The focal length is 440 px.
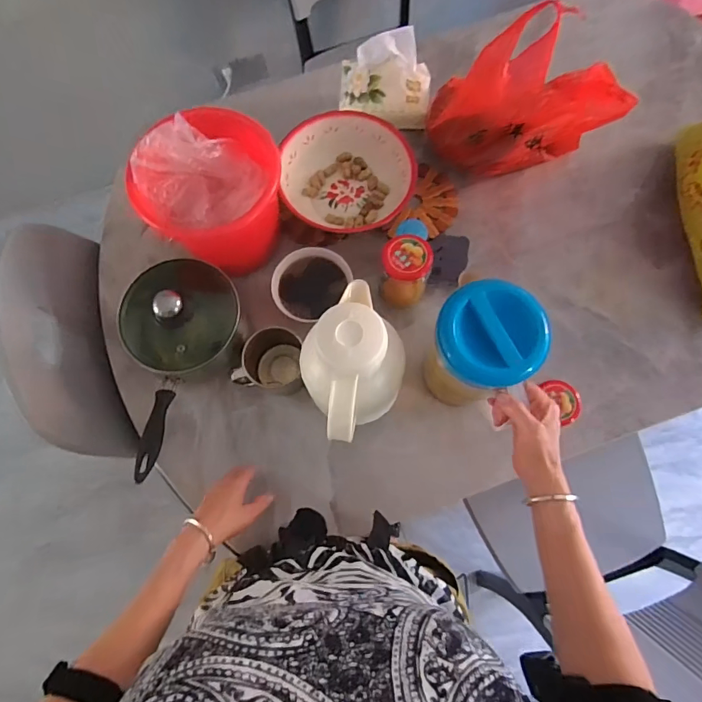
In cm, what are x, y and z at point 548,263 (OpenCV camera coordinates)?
(34.8, -15.4, 77.2)

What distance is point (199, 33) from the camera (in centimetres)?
136.3

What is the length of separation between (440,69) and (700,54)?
49.6 centimetres

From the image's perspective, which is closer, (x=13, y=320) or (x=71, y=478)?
(x=13, y=320)

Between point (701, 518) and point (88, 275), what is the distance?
1.711m

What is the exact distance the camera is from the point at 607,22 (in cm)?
93.7

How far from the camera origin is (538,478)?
466 mm

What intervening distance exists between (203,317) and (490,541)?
0.741 metres

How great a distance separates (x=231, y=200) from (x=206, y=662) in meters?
0.586

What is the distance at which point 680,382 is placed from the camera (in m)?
0.678

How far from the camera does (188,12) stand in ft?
4.343

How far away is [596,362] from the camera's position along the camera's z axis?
69.6 cm

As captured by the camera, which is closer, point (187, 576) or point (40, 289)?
point (187, 576)

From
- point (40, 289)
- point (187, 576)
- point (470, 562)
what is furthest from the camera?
point (470, 562)

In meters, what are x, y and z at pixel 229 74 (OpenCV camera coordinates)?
(-0.387, -0.881, 1.409)

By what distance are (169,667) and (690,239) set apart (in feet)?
2.820

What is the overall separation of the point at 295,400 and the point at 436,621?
456 millimetres

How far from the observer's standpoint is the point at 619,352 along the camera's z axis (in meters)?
0.695

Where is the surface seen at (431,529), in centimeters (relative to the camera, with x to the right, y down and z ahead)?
(24.2, 54.0, 130.4)

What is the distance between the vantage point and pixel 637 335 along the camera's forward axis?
0.727 m

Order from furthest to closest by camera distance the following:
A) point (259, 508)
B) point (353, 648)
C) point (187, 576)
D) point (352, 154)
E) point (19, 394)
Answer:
point (352, 154) > point (19, 394) > point (259, 508) > point (187, 576) > point (353, 648)

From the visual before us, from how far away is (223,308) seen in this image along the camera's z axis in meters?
0.726

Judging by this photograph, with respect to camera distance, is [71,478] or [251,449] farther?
[71,478]
